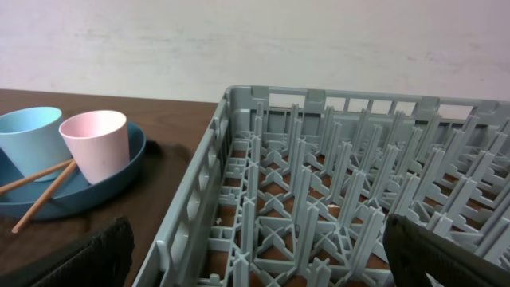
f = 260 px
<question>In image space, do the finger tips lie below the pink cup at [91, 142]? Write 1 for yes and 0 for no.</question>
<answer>1</answer>
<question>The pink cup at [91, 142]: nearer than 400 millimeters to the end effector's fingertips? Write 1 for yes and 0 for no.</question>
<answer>1</answer>
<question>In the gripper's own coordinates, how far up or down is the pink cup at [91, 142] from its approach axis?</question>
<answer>down: 50 millimeters</answer>
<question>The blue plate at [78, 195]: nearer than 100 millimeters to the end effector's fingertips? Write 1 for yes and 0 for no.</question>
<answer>0</answer>
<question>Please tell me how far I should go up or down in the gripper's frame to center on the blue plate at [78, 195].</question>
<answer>down: 97 millimeters</answer>
